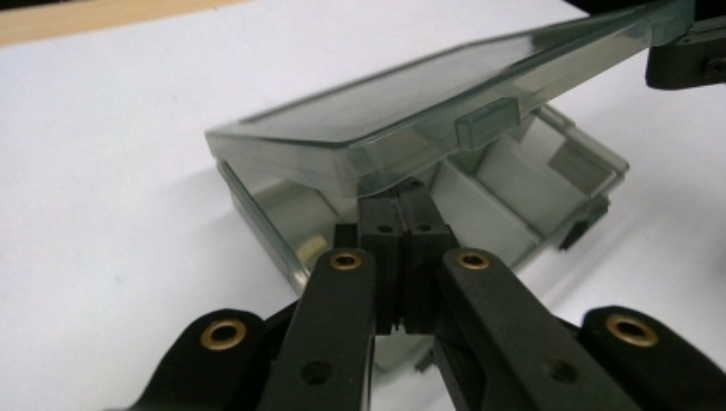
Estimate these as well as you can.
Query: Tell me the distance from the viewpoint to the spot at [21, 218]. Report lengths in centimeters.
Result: 19.2
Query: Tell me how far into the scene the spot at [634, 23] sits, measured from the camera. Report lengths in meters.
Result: 0.141
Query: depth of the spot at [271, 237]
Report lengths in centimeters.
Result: 16.1
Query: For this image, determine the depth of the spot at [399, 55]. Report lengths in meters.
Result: 0.334
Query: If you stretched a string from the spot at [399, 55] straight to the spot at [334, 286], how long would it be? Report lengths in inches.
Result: 12.3
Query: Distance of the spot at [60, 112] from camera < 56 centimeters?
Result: yes
